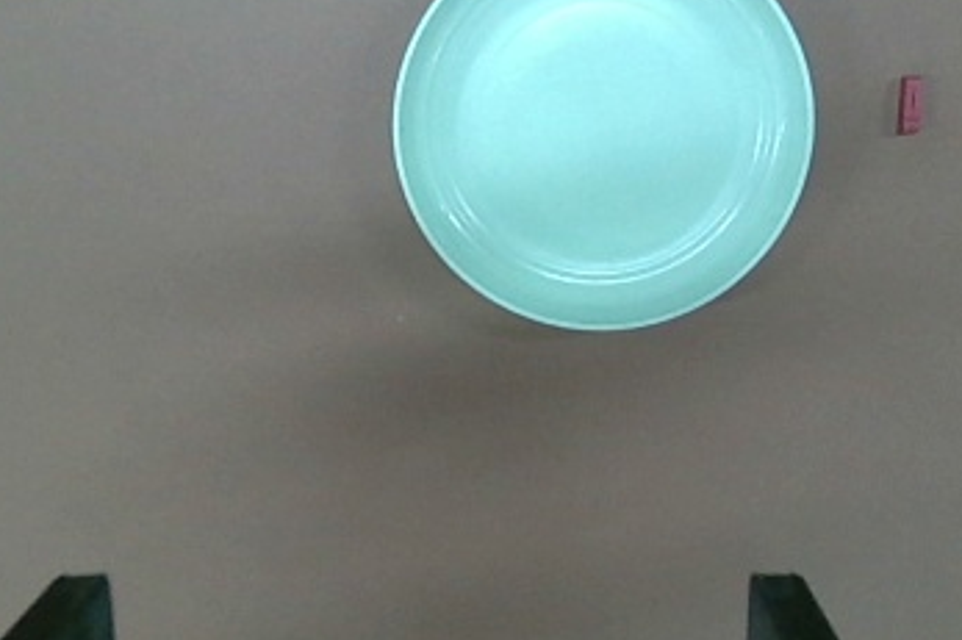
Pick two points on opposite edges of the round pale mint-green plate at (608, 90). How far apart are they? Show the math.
Actual span: about 19.7 cm
Edges: (395, 123), (813, 123)
Apparent span = 813 - 395 = 418 px
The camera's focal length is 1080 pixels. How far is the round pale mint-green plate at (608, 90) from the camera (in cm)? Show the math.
Depth = focal length * actual span / apparent span = 1080 * 19.7 / 418 = 50.9 cm
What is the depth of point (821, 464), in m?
0.563
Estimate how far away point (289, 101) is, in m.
0.529
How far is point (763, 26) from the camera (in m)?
0.500
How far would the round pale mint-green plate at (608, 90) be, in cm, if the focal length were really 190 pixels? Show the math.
Depth = focal length * actual span / apparent span = 190 * 19.7 / 418 = 9.0 cm
